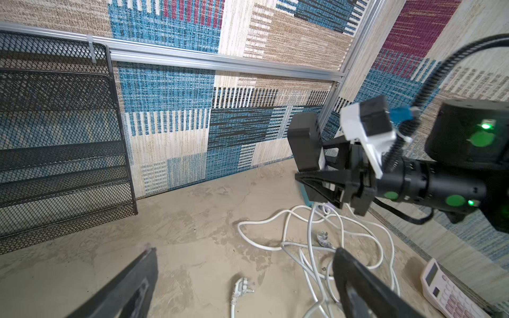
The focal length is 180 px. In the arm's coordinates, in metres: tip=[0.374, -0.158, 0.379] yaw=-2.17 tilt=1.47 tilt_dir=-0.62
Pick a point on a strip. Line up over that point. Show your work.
Strip: pixel (305, 143)
Spot straight below the gripper: below the picture
Gap right in the picture ~ 0.086 m
Gap up in the picture ~ 0.160 m
Picture right, in the arm's axes = (cos(yaw), sin(yaw)) = (cos(-2.17), sin(-2.17)) = (-0.564, -0.826)
Picture up, in the arm's axes = (-sin(yaw), cos(yaw)) = (0.826, -0.564)
Move = gap right * picture right + gap up * picture up = 0.086 * (-0.564, -0.826) + 0.160 * (0.826, -0.564) = (0.084, -0.161) m
Goal = tip + move = (0.374, -0.158) + (0.084, -0.161) = (0.458, -0.319) m
Length of the move = sqrt(0.084**2 + (-0.161)**2) = 0.182 m
Lined up before the move (within 0.02 m)? 0.182 >= 0.02, so no
